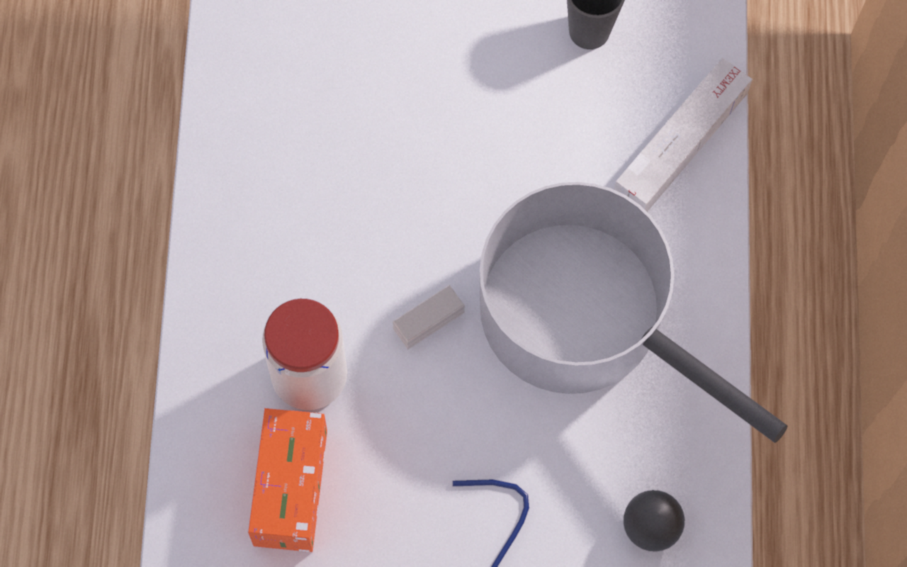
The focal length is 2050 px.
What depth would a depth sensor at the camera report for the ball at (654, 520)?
2.08 metres

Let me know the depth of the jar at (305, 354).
2.05 metres

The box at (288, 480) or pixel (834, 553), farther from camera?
Pixel (834, 553)

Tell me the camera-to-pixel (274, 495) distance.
2.08 metres

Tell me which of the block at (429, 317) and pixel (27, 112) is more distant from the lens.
Pixel (27, 112)

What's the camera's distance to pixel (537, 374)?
2.14 metres

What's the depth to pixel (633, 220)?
2.17 metres

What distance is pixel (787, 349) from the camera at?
3.00 metres

